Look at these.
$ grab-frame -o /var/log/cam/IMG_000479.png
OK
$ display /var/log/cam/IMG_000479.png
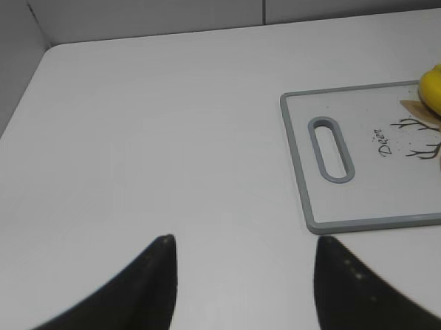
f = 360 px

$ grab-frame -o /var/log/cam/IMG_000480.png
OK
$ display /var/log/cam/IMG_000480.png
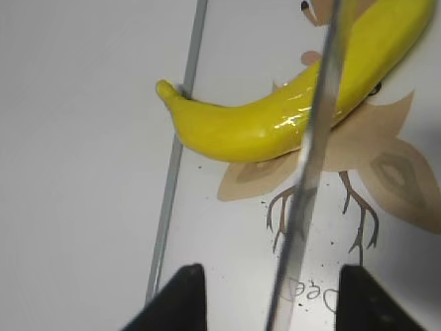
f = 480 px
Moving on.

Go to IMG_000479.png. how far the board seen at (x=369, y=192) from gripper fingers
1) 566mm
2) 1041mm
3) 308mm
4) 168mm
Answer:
3)
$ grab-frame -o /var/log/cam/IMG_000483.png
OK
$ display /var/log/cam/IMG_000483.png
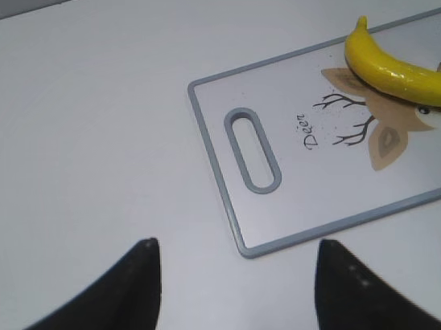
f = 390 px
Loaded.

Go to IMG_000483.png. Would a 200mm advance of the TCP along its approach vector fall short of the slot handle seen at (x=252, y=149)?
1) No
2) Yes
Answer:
2)
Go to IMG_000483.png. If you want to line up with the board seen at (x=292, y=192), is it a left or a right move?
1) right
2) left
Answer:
1)
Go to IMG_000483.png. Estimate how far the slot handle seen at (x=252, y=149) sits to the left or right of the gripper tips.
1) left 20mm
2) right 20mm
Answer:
2)
